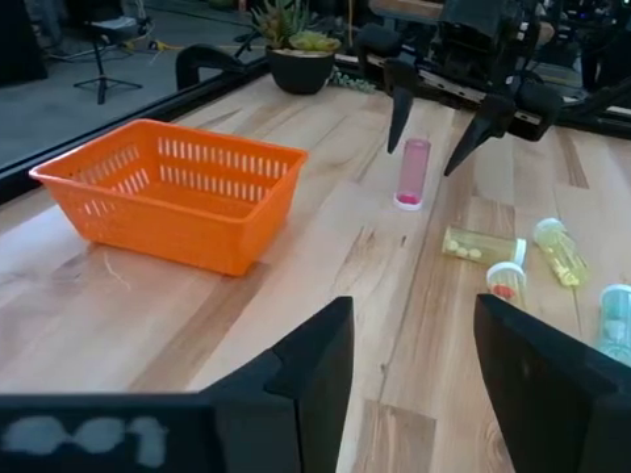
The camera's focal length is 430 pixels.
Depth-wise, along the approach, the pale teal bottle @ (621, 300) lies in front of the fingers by 16.5cm.
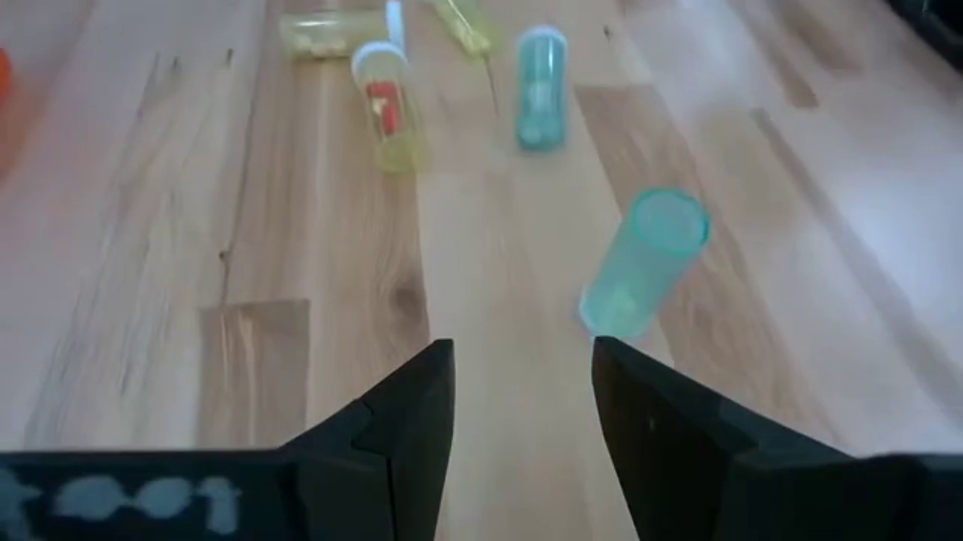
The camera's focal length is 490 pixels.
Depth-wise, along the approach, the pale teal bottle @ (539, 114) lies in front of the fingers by 14.0cm.
